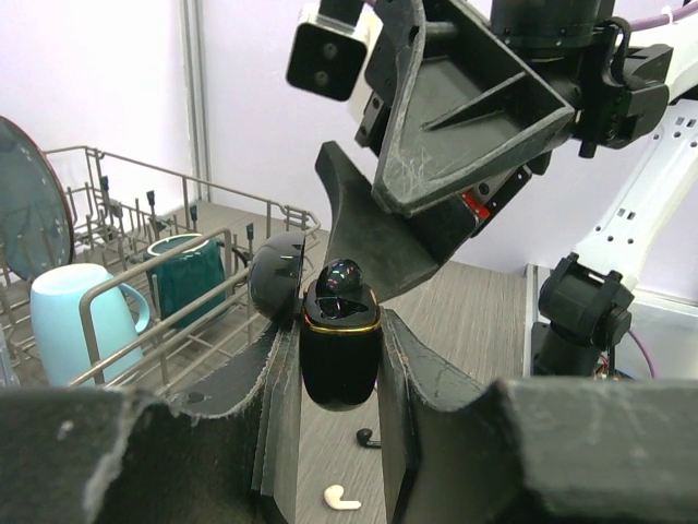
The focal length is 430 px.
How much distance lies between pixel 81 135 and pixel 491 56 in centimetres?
74.2

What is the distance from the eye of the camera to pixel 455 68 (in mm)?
170

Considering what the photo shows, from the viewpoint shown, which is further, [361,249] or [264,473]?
[361,249]

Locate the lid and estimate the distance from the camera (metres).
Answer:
[276, 278], 0.121 metres

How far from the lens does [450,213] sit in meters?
0.214

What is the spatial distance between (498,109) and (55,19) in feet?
2.418

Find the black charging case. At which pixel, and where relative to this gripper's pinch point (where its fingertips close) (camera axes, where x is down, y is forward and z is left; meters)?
(341, 367), offset (0.011, -0.029, -0.001)

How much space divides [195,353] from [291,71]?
367 millimetres

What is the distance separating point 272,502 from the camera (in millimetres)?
78

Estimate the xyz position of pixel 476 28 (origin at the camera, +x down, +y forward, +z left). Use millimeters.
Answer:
(-92, 166, -49)

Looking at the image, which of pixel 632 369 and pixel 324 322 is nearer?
pixel 324 322

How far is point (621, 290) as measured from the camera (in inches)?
17.17

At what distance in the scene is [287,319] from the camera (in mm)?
125

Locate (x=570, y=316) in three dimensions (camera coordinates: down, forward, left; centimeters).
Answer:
(5.5, 45.6, -23.7)

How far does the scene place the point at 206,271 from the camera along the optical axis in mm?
485

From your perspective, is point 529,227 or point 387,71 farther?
point 529,227

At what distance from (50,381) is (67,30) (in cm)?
54.9

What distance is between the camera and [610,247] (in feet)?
1.456

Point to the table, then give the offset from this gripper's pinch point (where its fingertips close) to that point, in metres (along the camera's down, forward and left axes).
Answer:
(480, 317), offset (0.061, 0.491, -0.198)

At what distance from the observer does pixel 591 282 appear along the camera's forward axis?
0.449 meters

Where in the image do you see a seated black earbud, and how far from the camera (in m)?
[347, 274], 0.132 m
